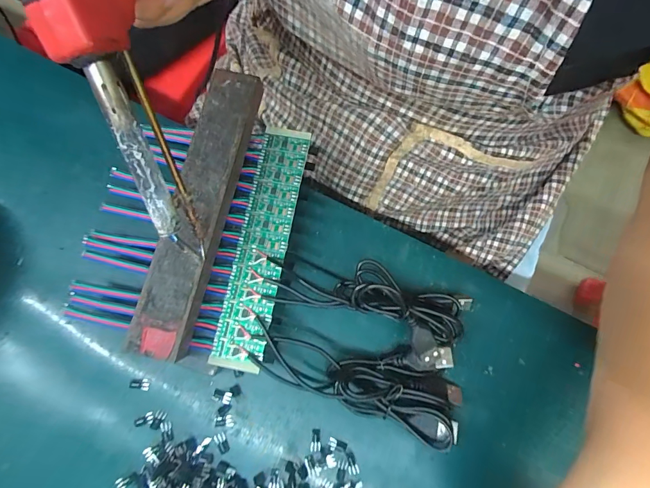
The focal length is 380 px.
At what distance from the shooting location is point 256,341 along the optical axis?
0.236 metres

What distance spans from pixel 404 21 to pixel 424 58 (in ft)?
0.067

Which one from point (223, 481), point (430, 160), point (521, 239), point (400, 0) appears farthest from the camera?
point (521, 239)

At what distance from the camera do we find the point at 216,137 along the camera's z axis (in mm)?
245

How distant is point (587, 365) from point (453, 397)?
0.100m

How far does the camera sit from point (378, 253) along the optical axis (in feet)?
0.882

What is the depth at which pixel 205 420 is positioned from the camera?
241 mm

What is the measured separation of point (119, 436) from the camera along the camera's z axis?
0.782 feet

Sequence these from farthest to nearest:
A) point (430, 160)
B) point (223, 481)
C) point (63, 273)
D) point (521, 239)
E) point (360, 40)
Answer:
1. point (521, 239)
2. point (430, 160)
3. point (63, 273)
4. point (223, 481)
5. point (360, 40)

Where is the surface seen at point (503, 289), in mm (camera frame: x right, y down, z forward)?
(128, 32, 269)

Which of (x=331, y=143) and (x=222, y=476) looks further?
(x=331, y=143)

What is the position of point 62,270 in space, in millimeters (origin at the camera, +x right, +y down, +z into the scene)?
(-179, 18, 257)

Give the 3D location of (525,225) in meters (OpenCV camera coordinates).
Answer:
(0.180, -0.016, 0.336)

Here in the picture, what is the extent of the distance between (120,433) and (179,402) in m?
0.040

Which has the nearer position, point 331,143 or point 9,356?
point 9,356

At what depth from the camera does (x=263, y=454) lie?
0.239 m

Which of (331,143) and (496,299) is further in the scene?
(331,143)

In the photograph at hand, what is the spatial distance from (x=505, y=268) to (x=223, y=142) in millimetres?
297

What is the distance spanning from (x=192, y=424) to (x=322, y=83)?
27.2cm

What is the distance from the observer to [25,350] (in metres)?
0.247

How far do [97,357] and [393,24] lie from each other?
264 millimetres

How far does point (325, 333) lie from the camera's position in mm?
262

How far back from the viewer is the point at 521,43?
0.160 metres
